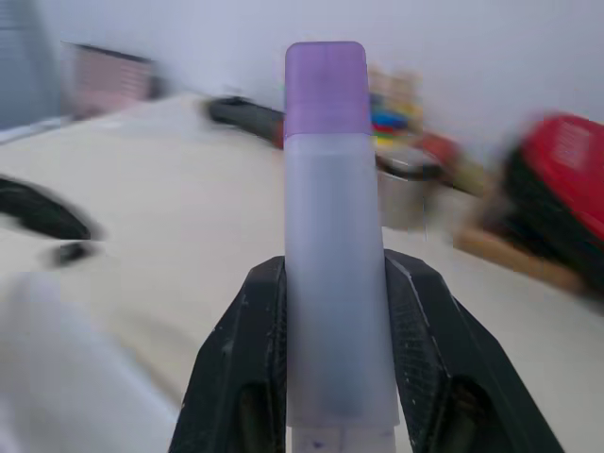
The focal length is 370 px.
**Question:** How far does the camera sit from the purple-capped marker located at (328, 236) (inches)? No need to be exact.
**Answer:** Maybe 4in.

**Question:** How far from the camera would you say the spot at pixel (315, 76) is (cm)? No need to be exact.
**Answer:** Estimated at 10cm.

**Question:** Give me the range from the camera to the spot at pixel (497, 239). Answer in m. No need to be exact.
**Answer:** About 0.42m from the camera.

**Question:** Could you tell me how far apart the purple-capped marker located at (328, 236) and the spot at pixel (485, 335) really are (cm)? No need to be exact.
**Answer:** About 4cm, straight-line.

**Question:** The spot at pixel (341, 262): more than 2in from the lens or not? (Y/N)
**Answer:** Y

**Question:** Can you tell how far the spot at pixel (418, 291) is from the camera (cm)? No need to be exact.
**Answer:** Looks like 7cm.

